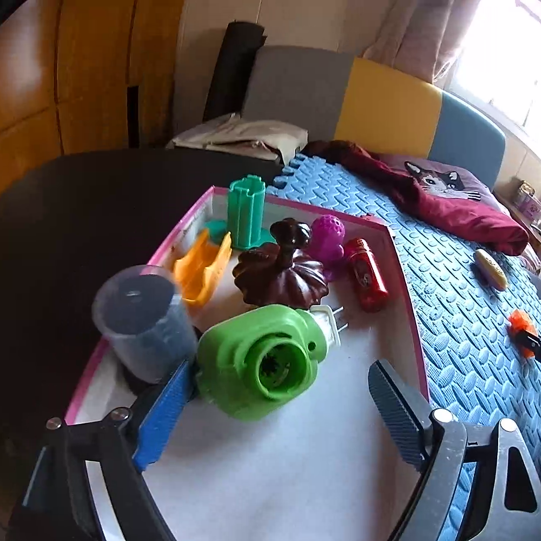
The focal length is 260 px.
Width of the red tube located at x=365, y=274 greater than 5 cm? no
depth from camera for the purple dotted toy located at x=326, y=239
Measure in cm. 20.3 cm
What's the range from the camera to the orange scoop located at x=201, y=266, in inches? 7.0 in
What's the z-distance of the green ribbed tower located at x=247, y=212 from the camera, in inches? 7.7 in
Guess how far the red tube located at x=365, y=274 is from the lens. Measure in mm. 202 mm
